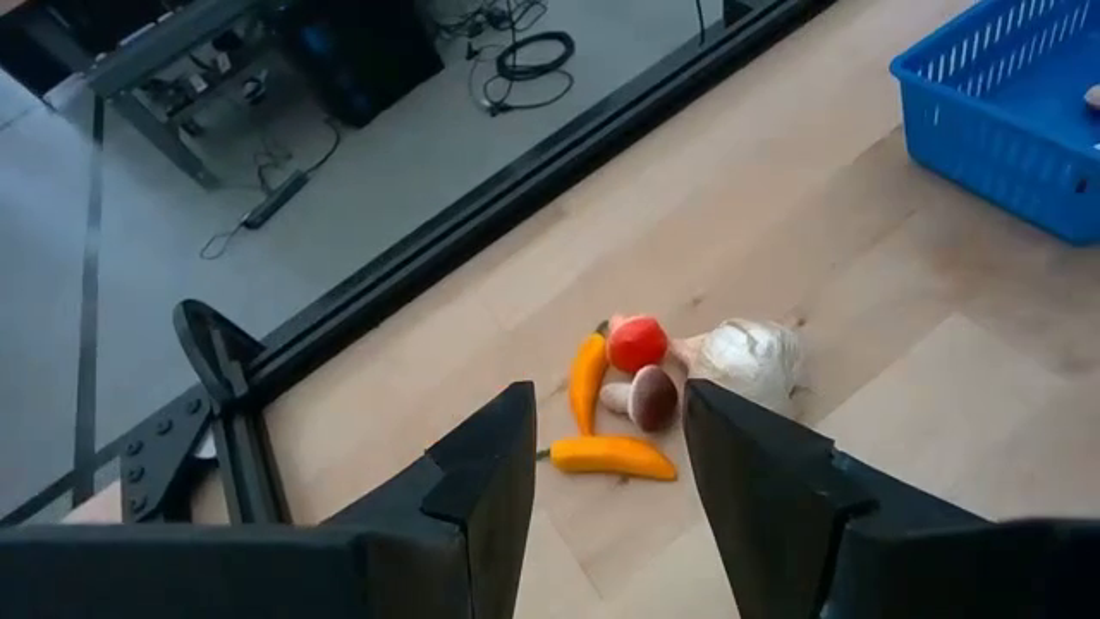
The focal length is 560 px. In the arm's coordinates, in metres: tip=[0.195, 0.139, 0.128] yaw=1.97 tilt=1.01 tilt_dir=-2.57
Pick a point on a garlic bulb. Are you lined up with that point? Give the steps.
Garlic bulb: pixel (746, 355)
Where the gripper would land if lowered vertically: (673, 569)
Error right in the image ≈ 0.040 m
Error up in the image ≈ 0.064 m
Image right, in the arm's axes = (cos(yaw), sin(yaw)) = (cos(1.97), sin(1.97)) = (-0.389, 0.921)
Image up, in the arm's axes = (-sin(yaw), cos(yaw)) = (-0.921, -0.389)
Move = error right × image right + error up × image up = 0.040 × (-0.389, 0.921) + 0.064 × (-0.921, -0.389) = (-0.075, 0.012) m
Goal = tip + move = (0.195, 0.139) + (-0.075, 0.012) = (0.120, 0.151) m
Distance to move = √((-0.075)² + 0.012²) = 0.076 m
Lined up (within 0.02 m)? 0.076 ≥ 0.02, so no
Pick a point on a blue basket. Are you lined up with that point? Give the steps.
Blue basket: pixel (999, 74)
Where the gripper would land if lowered vertically: (673, 569)
Error right in the image ≈ 0.198 m
Error up in the image ≈ 0.223 m
Image right, in the arm's axes = (cos(yaw), sin(yaw)) = (cos(1.97), sin(1.97)) = (-0.389, 0.921)
Image up, in the arm's axes = (-sin(yaw), cos(yaw)) = (-0.921, -0.389)
Move = error right × image right + error up × image up = 0.198 × (-0.389, 0.921) + 0.223 × (-0.921, -0.389) = (-0.282, 0.096) m
Goal = tip + move = (0.195, 0.139) + (-0.282, 0.096) = (-0.087, 0.235) m
Distance to move = √((-0.282)² + 0.096²) = 0.298 m
Lined up (within 0.02 m)? 0.298 ≥ 0.02, so no
